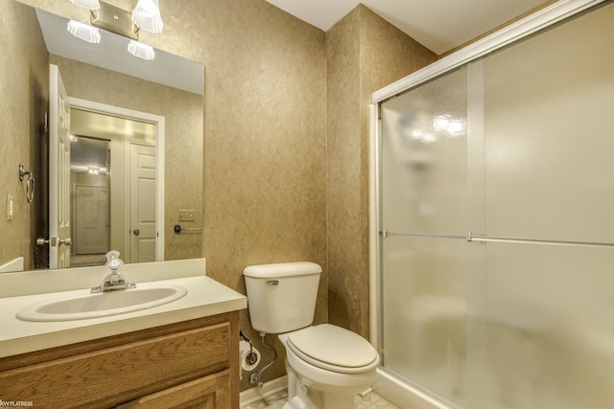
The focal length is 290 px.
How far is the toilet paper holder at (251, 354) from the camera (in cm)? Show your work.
Opposite edges: (241, 330), (250, 364)
True span ≈ 18.4 cm
Span in pixels = √((250 − 241)² + (364 − 330)²) = 35 px
Distance = focal length × true span ÷ span in pixels = 290 × 18.4 ÷ 35 = 152.5 cm
